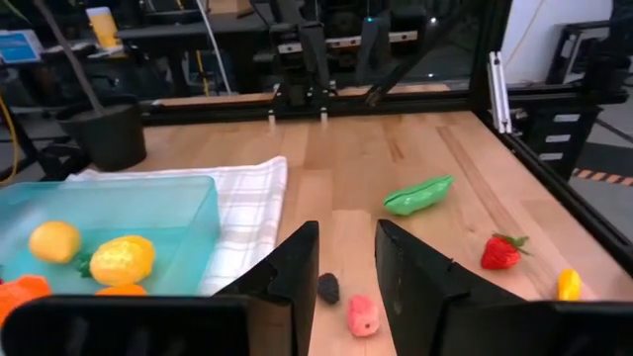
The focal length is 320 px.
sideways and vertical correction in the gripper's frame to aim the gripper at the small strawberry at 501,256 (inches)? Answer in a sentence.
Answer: To line the gripper up with the small strawberry at 501,256 in its own frame, it should move 6.3 inches right and 4.5 inches down.
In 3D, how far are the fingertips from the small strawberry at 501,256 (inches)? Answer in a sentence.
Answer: The small strawberry at 501,256 sits 10.0 inches from the gripper's fingertips.
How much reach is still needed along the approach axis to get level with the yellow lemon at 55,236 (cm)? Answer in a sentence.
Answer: Along the gripper's pointing direction, the yellow lemon at 55,236 lies ahead of the fingertips by 19.6 centimetres.
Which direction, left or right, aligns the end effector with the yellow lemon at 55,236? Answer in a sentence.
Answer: The yellow lemon at 55,236 is positioned to the gripper's left.
